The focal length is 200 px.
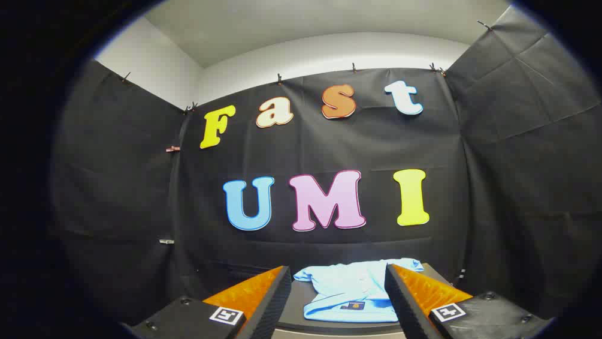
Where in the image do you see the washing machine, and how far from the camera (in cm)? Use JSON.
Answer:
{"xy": [339, 325], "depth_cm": 22.5}

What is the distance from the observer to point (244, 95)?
4.143 feet

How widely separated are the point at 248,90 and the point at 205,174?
2.346 ft

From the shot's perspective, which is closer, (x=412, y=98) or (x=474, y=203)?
(x=474, y=203)

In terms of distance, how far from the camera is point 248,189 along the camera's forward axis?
1.037 meters

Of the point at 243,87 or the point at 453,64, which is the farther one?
the point at 243,87

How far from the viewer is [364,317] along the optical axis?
227mm

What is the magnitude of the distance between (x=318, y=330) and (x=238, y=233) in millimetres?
836

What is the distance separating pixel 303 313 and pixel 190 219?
108.0 cm

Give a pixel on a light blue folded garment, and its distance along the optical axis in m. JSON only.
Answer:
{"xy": [348, 291], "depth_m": 0.337}

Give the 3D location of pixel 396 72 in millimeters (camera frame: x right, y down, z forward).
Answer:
(556, -721, 993)

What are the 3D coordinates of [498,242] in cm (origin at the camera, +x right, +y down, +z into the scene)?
(83.1, 34.8, 45.3)

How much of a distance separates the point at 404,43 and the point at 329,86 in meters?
0.956

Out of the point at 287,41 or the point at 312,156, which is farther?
the point at 287,41

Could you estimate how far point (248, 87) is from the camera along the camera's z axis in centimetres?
142.9

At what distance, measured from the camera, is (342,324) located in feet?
0.740

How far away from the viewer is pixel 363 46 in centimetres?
125.5

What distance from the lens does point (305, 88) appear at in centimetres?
112.7

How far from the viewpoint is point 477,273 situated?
1.667ft
